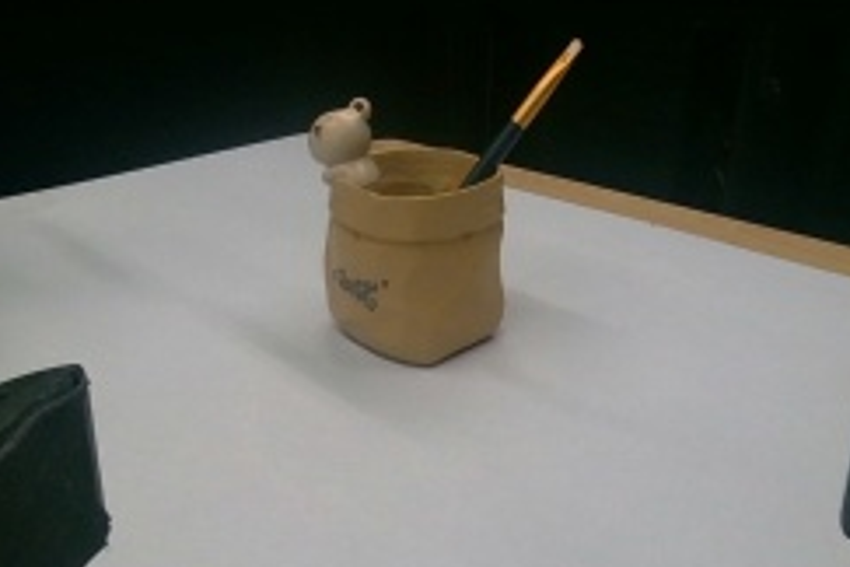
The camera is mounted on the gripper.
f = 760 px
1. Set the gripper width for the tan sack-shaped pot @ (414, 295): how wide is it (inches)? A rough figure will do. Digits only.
3
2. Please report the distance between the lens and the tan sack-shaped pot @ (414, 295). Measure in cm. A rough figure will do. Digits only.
32
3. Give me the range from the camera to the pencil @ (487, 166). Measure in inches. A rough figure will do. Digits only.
13
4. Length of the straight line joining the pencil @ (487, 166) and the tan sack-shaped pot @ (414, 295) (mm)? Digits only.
63
